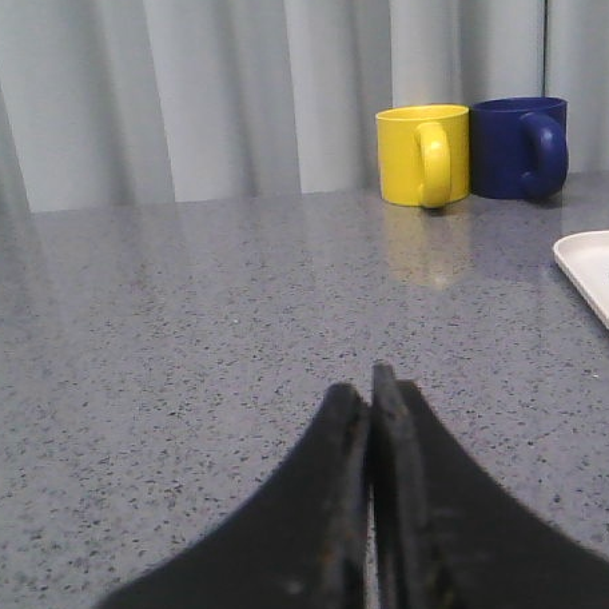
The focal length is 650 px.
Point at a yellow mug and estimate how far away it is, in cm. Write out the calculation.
Location: (422, 139)
Endpoints: (378, 156), (468, 156)
Apparent size = 468 - 378 = 90 px
Actual size ≈ 8.5 cm
Depth = focal length · actual size / apparent size = 650 · 8.5 / 90 = 61.4 cm
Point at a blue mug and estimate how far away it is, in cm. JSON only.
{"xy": [520, 152], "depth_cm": 59.2}
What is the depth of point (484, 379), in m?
0.314
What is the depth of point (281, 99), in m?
0.695
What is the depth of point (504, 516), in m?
0.074
